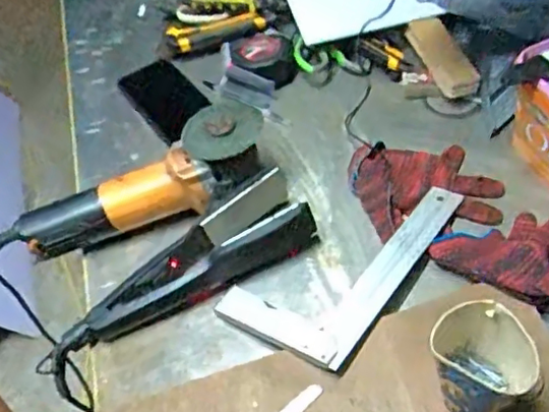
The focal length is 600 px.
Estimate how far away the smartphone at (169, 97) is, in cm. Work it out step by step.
Edges: (119, 79), (179, 140)
Real size across the line of sight ≈ 11.4 cm
Size in pixels = sqrt((179 - 119)^2 + (140 - 79)^2) = 86 px
Distance = focal length * real size / size in pixels = 600 * 11.4 / 86 = 79.5 cm
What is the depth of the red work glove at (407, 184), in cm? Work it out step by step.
Edges: (361, 205), (503, 183)
Real size across the line of sight ≈ 16.3 cm
Size in pixels = sqrt((503 - 361)^2 + (205 - 183)^2) = 144 px
Distance = focal length * real size / size in pixels = 600 * 16.3 / 144 = 67.9 cm
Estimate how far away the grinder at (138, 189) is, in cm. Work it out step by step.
Edges: (36, 256), (263, 121)
Real size across the line of sight ≈ 28.5 cm
Size in pixels = sqrt((263 - 36)^2 + (256 - 121)^2) = 264 px
Distance = focal length * real size / size in pixels = 600 * 28.5 / 264 = 64.8 cm
